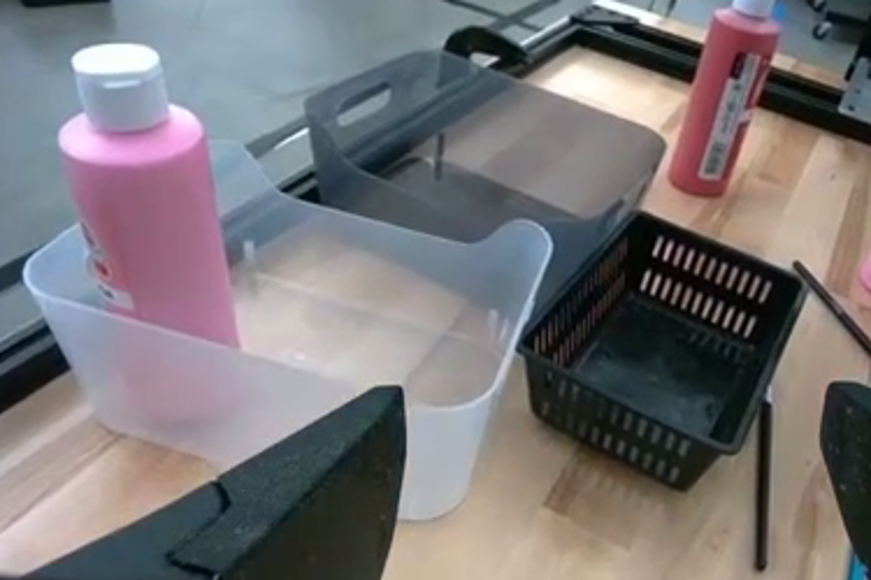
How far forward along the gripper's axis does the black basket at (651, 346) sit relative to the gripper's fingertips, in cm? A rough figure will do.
31 cm
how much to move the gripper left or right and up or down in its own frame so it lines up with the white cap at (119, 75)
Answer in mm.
154 mm left, 35 mm up
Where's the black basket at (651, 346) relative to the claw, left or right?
right
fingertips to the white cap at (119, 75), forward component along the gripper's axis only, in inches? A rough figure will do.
6 in
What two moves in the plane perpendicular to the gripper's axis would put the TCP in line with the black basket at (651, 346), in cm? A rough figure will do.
5 cm right, 13 cm down
